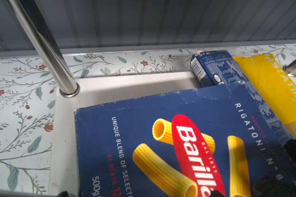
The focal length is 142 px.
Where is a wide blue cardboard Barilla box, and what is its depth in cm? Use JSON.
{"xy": [155, 156], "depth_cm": 11.7}
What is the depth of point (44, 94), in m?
0.289
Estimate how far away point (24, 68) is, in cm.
31.1
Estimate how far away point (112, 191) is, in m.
0.104
